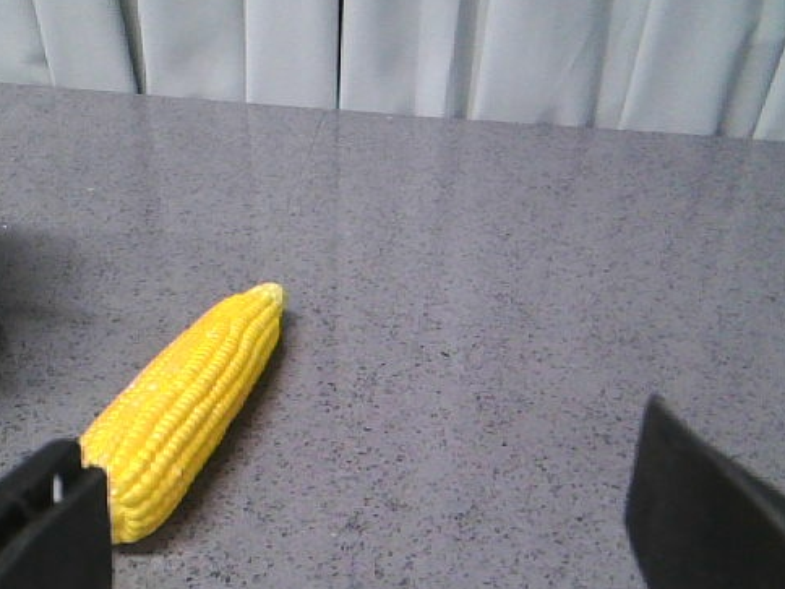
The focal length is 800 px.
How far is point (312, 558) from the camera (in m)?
0.349
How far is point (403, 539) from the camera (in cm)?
35.9
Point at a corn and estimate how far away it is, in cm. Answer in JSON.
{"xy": [185, 403], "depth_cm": 36.5}
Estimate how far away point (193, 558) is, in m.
0.347
